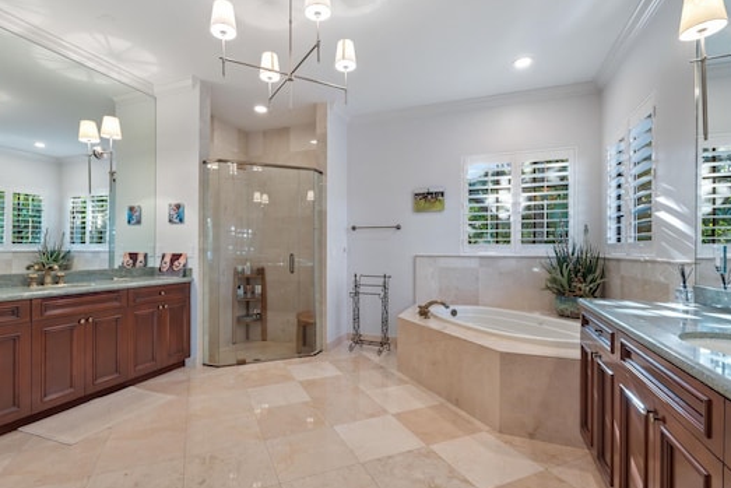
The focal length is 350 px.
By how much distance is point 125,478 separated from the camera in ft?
5.56

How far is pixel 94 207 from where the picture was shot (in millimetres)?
2940

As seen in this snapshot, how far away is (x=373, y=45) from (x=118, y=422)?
332cm

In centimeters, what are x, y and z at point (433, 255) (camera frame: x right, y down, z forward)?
(78, 13, 411)

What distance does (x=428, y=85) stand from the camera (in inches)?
140

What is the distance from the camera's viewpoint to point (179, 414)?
2.37 meters

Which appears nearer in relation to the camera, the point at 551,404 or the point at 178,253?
the point at 551,404

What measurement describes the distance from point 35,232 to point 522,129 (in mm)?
4548

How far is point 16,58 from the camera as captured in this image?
7.84ft

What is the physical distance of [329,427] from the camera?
2265mm

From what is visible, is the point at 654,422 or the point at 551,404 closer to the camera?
the point at 654,422

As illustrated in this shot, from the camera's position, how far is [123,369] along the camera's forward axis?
2693mm

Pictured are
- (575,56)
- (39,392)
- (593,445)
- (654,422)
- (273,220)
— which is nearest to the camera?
(654,422)

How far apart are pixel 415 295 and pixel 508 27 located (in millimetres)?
2748

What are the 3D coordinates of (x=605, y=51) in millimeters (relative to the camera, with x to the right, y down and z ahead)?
(1971, -1598, 2956)

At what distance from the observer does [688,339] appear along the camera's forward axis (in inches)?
51.6

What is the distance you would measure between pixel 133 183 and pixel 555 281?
4220 mm

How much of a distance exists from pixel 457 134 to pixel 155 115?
3267mm

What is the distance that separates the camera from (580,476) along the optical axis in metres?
1.89

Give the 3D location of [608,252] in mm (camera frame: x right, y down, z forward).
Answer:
(2180, 71, 3273)

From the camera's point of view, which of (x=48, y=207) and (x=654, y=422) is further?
(x=48, y=207)

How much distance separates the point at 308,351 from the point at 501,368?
7.16ft

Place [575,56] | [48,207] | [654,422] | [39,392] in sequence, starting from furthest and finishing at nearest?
[575,56], [48,207], [39,392], [654,422]
